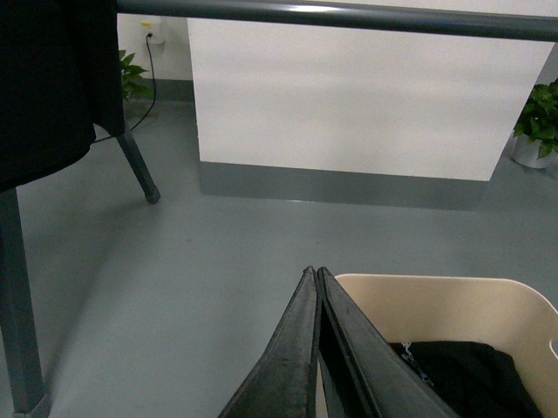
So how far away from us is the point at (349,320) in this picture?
It's roughly 7.6 centimeters from the lens.
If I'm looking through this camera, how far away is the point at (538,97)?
The depth is 132.5 centimeters.
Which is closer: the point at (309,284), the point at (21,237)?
It's the point at (309,284).
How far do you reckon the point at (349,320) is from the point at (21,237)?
About 56.3 centimeters apart.
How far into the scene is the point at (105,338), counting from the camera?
That's 71.3 centimeters.
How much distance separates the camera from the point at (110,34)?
That's 40.4 centimeters.
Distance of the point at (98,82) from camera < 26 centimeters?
no
